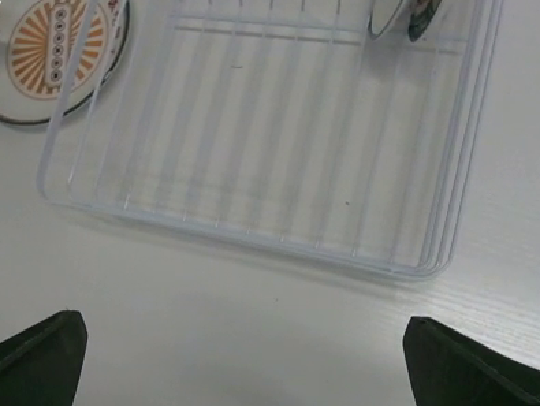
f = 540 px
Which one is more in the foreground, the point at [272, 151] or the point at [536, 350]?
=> the point at [536, 350]
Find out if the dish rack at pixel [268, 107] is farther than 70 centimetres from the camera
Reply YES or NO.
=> NO
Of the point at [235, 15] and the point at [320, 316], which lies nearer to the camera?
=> the point at [320, 316]
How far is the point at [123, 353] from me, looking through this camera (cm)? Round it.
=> 47 centimetres
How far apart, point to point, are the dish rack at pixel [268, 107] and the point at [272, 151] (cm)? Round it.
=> 4 centimetres
